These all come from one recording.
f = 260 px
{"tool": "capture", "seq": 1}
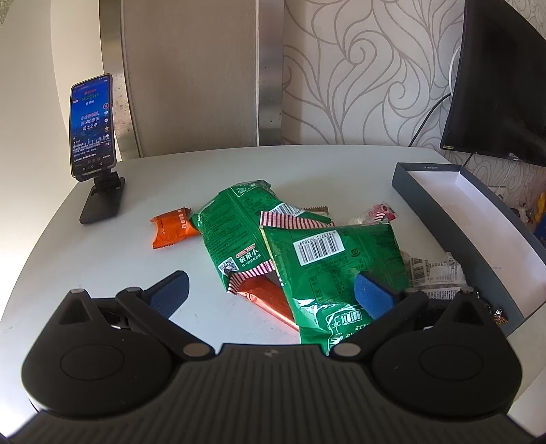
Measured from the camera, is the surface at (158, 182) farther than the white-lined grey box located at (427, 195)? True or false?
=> true
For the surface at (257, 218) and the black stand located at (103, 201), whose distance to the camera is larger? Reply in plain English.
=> The black stand located at (103, 201) is more distant.
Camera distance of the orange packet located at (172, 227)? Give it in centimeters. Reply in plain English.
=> Depth: 26.9 centimetres.
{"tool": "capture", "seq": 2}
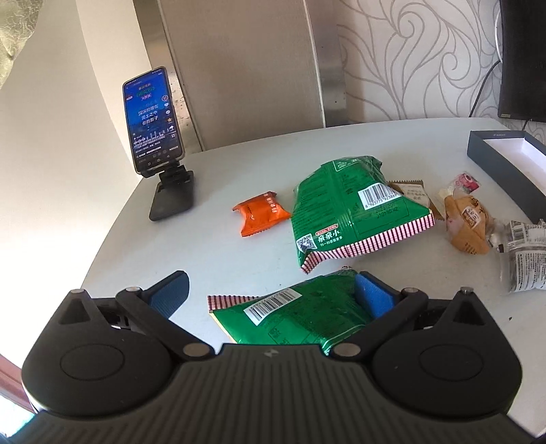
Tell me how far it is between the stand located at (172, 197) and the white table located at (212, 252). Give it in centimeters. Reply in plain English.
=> approx 13.7 centimetres
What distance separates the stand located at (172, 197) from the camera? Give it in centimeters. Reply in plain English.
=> I'd say 35.1 centimetres.
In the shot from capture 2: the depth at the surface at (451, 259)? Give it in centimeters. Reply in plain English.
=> I'd estimate 19.0 centimetres.
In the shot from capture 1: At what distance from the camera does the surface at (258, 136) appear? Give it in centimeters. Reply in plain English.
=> The camera is 54.4 centimetres from the surface at (258, 136).
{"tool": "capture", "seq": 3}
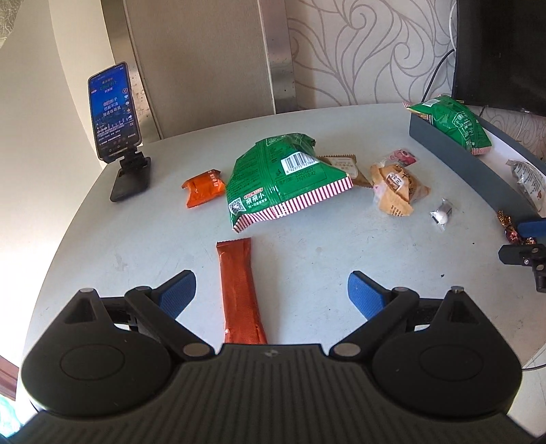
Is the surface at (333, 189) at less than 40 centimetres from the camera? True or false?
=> true
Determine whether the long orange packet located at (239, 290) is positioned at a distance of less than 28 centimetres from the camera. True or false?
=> true
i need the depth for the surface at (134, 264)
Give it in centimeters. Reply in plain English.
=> Looks like 23.7 centimetres.
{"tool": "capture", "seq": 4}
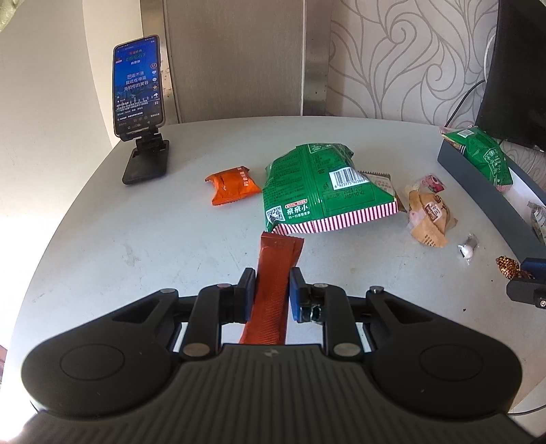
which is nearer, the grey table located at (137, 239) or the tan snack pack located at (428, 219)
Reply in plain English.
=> The tan snack pack is closest.
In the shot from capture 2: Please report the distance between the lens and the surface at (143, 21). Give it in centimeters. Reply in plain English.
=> The depth is 35.8 centimetres.
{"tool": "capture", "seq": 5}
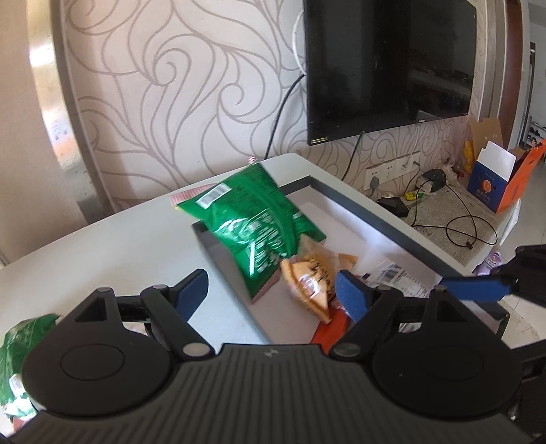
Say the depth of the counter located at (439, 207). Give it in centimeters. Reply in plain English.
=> Approximately 90.3 centimetres.
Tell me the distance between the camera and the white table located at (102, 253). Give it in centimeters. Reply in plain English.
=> About 30.0 centimetres.
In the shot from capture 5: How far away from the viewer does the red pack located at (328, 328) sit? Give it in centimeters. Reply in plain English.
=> I'd say 19.3 centimetres.
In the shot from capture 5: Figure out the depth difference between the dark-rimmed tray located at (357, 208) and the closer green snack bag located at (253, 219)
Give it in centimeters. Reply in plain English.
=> By about 6.0 centimetres.
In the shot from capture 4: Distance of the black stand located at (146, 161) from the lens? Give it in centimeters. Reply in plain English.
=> Roughly 34.0 centimetres.
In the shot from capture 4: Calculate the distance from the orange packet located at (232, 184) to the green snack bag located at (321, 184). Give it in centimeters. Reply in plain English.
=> I'd say 10.4 centimetres.
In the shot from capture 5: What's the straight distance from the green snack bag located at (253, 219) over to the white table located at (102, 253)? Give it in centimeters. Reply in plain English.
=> Roughly 24.1 centimetres.
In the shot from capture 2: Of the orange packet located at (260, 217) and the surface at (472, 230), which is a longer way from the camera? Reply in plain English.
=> Farther: the orange packet located at (260, 217)
